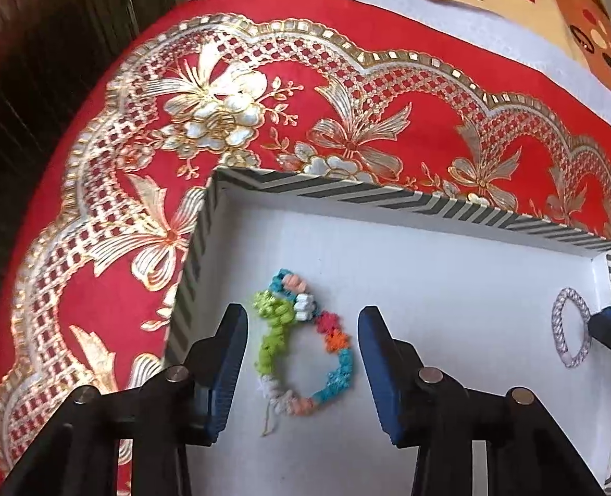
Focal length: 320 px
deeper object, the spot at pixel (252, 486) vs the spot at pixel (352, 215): the spot at pixel (352, 215)
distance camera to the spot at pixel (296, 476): 5.3 inches
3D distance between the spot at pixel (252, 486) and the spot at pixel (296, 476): 0.9 inches
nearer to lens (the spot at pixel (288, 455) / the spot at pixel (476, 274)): the spot at pixel (288, 455)
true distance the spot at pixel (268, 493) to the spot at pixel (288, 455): 1.0 inches
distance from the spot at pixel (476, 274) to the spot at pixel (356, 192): 4.0 inches
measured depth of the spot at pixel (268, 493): 5.1 inches
